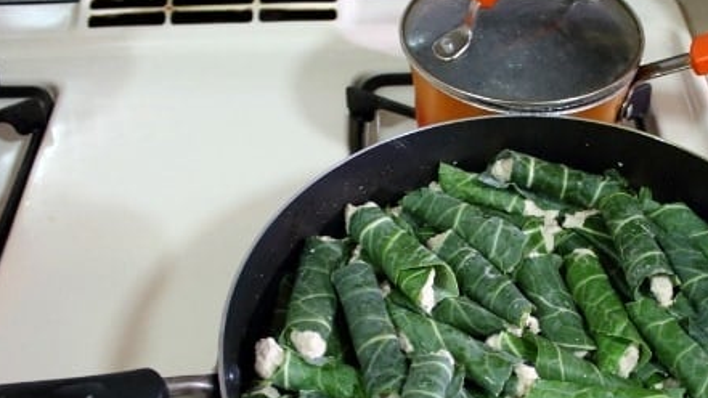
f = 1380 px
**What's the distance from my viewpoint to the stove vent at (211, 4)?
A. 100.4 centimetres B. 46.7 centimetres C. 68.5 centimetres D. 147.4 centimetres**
A

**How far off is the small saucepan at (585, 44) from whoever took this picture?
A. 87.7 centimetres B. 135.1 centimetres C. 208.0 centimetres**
A

